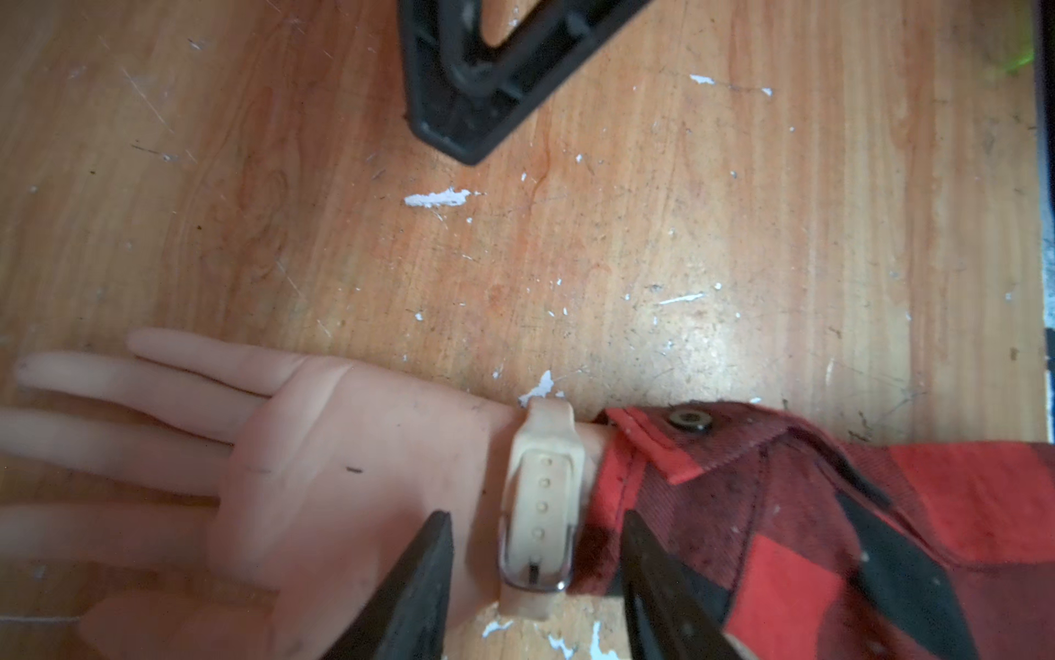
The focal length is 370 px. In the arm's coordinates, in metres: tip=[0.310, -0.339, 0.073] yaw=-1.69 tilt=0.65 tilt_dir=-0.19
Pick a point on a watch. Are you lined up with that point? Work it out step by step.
Watch: pixel (539, 509)
Spot straight below the gripper: (533, 521)
Gap right in the picture ≈ 0.002 m
Gap up in the picture ≈ 0.002 m
Picture right, in the arm's axes = (cos(yaw), sin(yaw)) = (cos(-1.69), sin(-1.69)) = (-0.119, -0.993)
Picture up, in the arm's axes = (-sin(yaw), cos(yaw)) = (0.993, -0.119)
Move = gap right × picture right + gap up × picture up = 0.002 × (-0.119, -0.993) + 0.002 × (0.993, -0.119) = (0.002, -0.002) m
Target = tip + move = (0.310, -0.339) + (0.002, -0.002) = (0.312, -0.341) m
Length of the move = √(0.002² + (-0.002)²) = 0.003 m
Lined up (within 0.02 m)? 0.003 < 0.02, so yes
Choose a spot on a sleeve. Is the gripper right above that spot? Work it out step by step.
Sleeve: pixel (800, 543)
Spot straight below the gripper: (533, 521)
Gap right in the picture ≈ 0.074 m
Gap up in the picture ≈ -0.007 m
Picture right, in the arm's axes = (cos(yaw), sin(yaw)) = (cos(-1.69), sin(-1.69)) = (-0.119, -0.993)
Picture up, in the arm's axes = (-sin(yaw), cos(yaw)) = (0.993, -0.119)
Move = gap right × picture right + gap up × picture up = 0.074 × (-0.119, -0.993) + (-0.007) × (0.993, -0.119) = (-0.016, -0.073) m
Target = tip + move = (0.310, -0.339) + (-0.016, -0.073) = (0.294, -0.412) m
Length of the move = √((-0.016)² + (-0.073)²) = 0.075 m
Lined up (within 0.02 m)? 0.075 ≥ 0.02, so no
